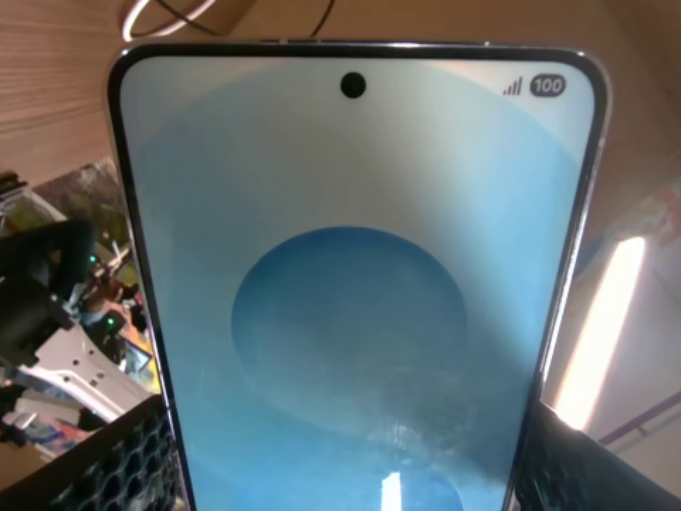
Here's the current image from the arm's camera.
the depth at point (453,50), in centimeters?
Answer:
6.3
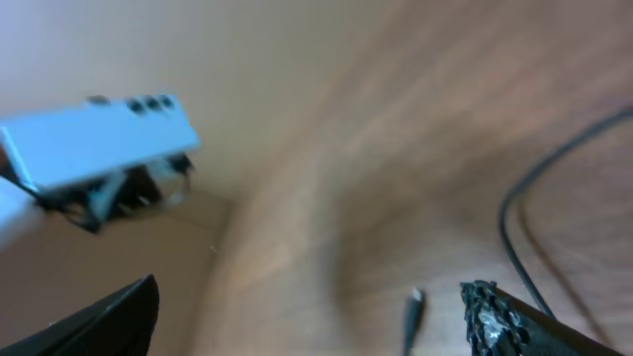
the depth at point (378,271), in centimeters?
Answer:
29.7
